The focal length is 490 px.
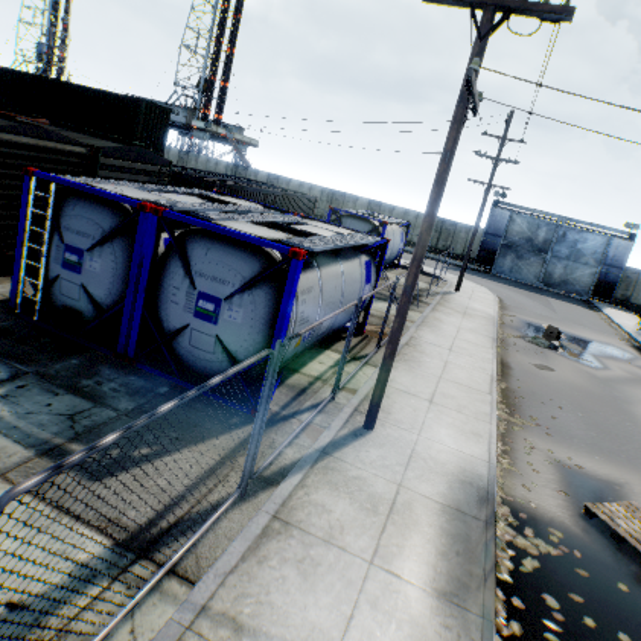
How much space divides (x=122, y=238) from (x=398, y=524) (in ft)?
22.4

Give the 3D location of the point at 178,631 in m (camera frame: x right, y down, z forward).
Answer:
(-1.29, 2.81, 4.68)

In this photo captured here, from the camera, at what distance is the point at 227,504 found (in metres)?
6.13

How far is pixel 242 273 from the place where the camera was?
27.3 ft

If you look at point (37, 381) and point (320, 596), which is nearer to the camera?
point (320, 596)

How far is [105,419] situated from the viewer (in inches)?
296

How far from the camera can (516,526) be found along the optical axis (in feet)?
25.7

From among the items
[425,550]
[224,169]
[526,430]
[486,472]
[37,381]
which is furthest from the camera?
[224,169]

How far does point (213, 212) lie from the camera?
10206 mm

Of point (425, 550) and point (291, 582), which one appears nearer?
point (291, 582)

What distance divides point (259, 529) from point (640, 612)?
518 cm

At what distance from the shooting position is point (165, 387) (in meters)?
8.87

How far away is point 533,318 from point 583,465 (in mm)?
16933

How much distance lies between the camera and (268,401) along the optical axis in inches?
249

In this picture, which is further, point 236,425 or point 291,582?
point 236,425

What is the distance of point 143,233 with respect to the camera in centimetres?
878

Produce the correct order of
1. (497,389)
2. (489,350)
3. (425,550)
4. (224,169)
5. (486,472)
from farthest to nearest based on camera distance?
1. (224,169)
2. (489,350)
3. (497,389)
4. (486,472)
5. (425,550)

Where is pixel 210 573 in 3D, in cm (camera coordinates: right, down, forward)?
(-115, 264, 536)

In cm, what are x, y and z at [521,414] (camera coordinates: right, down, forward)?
(507, 234, 1237)

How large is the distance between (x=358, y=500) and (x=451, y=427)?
3.77 metres

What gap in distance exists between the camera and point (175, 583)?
16.9 ft

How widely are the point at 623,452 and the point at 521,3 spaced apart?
10.1 m

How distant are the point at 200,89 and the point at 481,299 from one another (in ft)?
155
